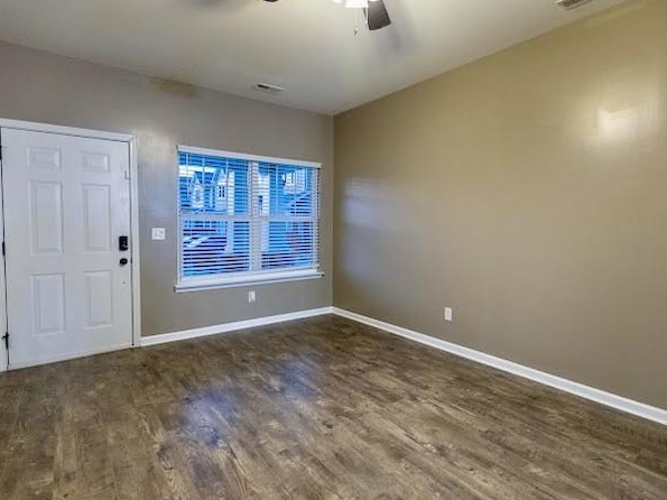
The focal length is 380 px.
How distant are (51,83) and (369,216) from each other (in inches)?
134

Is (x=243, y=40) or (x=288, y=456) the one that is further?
(x=243, y=40)

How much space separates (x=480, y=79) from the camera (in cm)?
342

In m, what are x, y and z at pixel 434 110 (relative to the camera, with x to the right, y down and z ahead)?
(1.03, -1.42, 3.86)

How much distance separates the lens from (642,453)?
84.3 inches

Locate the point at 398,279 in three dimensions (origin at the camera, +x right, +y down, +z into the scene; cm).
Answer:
(74, 34, 435)

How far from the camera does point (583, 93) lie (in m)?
2.76

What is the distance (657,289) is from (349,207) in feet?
10.7

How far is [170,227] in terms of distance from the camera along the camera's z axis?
4.06m

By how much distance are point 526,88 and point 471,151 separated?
26.5 inches

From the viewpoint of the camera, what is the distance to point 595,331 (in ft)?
9.12

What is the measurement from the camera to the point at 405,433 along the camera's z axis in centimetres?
234

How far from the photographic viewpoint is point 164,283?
405 cm

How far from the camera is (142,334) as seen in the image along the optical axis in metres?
3.94

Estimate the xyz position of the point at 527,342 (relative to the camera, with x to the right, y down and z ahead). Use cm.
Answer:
(161, 77, 319)

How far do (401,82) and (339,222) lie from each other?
6.39 ft

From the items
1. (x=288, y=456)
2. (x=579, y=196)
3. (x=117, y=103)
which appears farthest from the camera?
(x=117, y=103)

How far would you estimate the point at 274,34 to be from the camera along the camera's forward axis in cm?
299

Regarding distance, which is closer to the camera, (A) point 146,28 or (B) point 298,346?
(A) point 146,28

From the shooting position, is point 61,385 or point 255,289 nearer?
point 61,385

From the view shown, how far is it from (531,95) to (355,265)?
2715 millimetres

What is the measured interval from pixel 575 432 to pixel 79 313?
411 cm

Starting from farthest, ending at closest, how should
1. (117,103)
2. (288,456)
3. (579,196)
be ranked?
(117,103) → (579,196) → (288,456)
